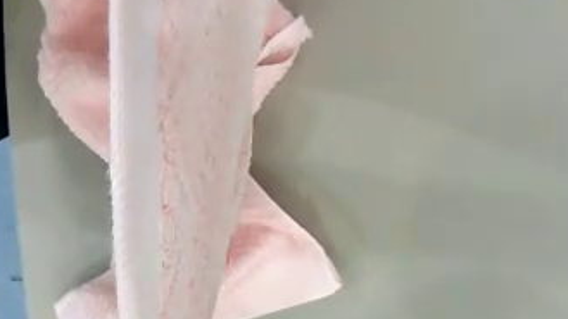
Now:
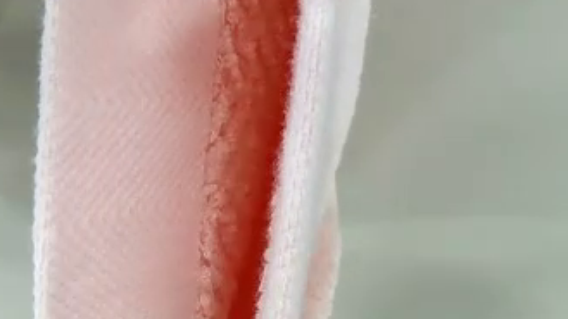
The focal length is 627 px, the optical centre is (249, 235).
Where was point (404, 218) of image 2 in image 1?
[412, 214]
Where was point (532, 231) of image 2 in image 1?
[534, 223]
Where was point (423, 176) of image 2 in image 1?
[428, 175]
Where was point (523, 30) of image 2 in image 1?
[516, 33]
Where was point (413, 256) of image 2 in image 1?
[422, 250]
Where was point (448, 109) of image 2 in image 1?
[448, 111]
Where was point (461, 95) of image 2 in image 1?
[460, 97]
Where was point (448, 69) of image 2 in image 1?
[446, 74]
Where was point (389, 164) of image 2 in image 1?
[395, 165]
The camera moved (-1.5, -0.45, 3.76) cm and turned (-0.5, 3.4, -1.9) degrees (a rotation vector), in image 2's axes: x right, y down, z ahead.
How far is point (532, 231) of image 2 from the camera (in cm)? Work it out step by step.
In image 1: (534, 223)
Lens distortion: too large to triangulate
Depth: about 46.3 cm
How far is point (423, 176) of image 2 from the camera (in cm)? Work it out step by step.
In image 1: (428, 175)
Lens distortion: too large to triangulate
Depth: about 47.0 cm
